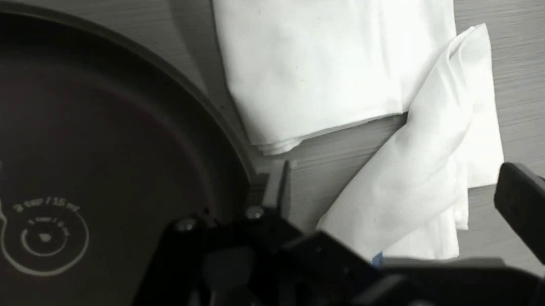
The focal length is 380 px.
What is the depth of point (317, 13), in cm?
29.1
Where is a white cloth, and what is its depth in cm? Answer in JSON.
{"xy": [335, 12], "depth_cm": 29.5}
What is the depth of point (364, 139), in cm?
32.5
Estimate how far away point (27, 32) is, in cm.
23.5
